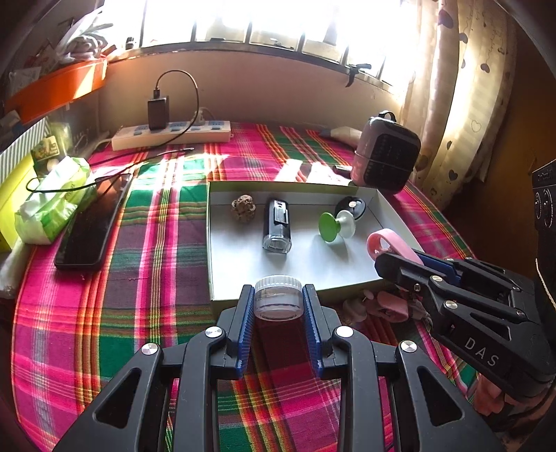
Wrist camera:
(1) Work out how far the black lighter-like case located at [276, 226] is from the camera's viewpoint. Use metres. Just the number.
Solution: 0.216
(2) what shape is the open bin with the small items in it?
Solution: roughly rectangular
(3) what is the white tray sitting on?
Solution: the white tray is sitting on a plaid cloth.
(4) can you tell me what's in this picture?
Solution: a black robot gripper is over a table by a window, with a shallow bin of small items and some other clutter around it.
(5) hey which is further back, point [306, 401] or the green-and-white spool located at [335, 226]
Solution: green-and-white spool located at [335, 226]
